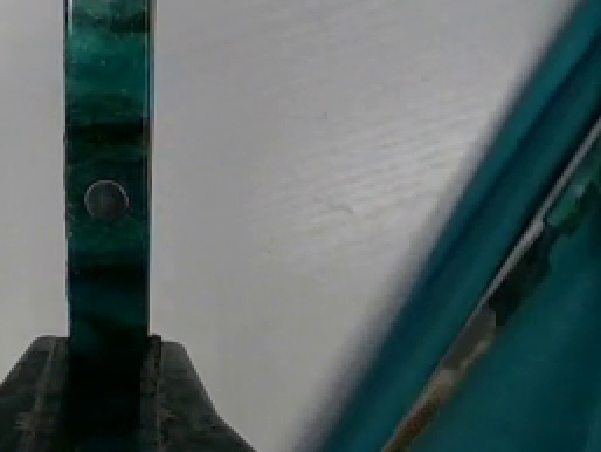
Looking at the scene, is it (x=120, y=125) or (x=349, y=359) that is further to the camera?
(x=349, y=359)

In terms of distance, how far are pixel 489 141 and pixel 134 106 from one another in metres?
0.169

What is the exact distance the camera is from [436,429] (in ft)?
0.917

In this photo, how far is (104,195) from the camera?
0.119 meters

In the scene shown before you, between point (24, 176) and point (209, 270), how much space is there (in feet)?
0.188

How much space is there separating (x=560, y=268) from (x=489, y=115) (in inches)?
1.89

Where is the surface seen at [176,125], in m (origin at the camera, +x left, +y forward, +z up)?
(0.033, 0.240, 0.026)

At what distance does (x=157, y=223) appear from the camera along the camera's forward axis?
0.809 feet

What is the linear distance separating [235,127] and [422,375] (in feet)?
0.302

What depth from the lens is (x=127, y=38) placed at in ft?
0.367

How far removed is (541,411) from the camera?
28.4cm

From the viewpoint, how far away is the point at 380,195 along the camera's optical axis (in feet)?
0.863

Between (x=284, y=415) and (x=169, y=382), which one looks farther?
(x=284, y=415)

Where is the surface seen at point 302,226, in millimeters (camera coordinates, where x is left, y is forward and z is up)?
(0, 259, 0)

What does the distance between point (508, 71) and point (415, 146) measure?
3.2cm

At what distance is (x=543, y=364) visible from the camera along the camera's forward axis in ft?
0.920

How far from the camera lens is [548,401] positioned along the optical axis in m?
0.284

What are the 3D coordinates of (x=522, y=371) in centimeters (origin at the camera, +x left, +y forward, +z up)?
(-6.4, 28.0, -4.3)

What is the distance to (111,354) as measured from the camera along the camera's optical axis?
12.6 cm

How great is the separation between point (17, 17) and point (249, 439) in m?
0.138
